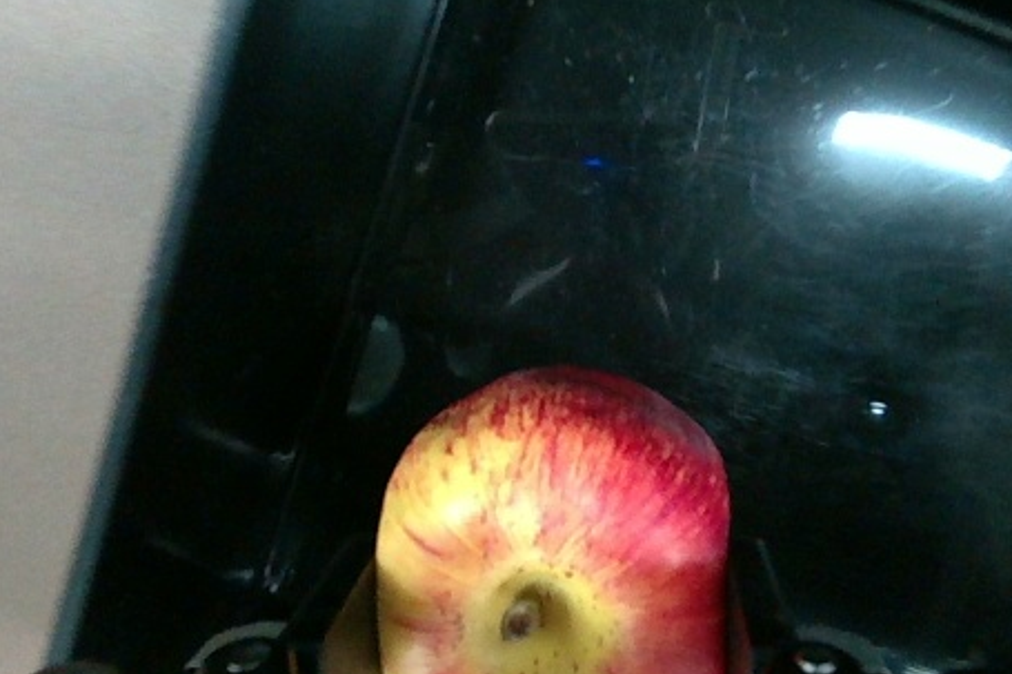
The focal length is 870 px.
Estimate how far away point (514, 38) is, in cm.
22.7
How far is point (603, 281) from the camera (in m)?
0.24
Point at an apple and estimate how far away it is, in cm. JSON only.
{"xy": [552, 530], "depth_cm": 13.8}
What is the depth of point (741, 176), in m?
0.23
